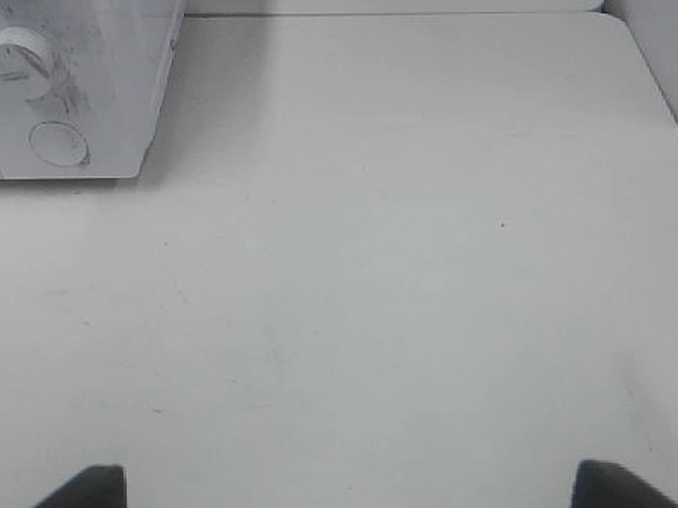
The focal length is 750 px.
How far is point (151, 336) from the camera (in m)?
0.446
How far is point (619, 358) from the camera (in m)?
0.435
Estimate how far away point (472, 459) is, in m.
0.393
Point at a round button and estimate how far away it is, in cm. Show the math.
Location: (61, 142)
Opposite edges: (29, 144), (86, 144)
Apparent size = 86 - 29 = 57 px
Real size ≈ 3.7 cm
Distance from the camera = focal length * real size / apparent size = 750 * 3.7 / 57 = 48.7 cm
